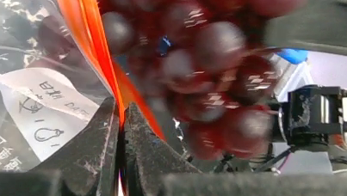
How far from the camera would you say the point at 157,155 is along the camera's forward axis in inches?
3.57

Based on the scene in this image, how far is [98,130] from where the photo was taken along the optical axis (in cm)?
10.6

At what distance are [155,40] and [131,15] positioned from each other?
0.66 inches

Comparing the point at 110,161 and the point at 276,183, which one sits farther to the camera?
the point at 110,161

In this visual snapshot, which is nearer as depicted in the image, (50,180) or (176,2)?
(50,180)

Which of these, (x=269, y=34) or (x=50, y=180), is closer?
(x=50, y=180)

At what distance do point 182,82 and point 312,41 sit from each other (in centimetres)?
6.2

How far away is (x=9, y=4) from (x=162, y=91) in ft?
0.742

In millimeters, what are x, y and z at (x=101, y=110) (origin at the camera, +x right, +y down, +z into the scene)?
(-25, 4, 126)

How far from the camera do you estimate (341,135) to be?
1.684ft

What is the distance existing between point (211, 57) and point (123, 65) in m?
0.052

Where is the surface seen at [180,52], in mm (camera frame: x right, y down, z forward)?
(3, -20, 157)

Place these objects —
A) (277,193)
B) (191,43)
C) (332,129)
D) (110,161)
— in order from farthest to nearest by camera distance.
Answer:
(332,129)
(191,43)
(110,161)
(277,193)

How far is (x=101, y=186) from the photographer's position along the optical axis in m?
0.067

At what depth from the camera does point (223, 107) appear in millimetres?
171

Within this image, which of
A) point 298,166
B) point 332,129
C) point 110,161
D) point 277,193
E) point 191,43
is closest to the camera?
point 277,193

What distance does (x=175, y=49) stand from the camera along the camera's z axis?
160mm

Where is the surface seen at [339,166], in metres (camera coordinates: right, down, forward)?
(0.361, 0.147, 0.885)

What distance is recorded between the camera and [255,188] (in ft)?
0.117

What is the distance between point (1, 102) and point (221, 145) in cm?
22.4

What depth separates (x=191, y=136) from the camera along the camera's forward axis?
183 mm

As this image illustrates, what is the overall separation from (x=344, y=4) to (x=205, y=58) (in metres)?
0.071

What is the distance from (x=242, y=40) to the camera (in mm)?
151
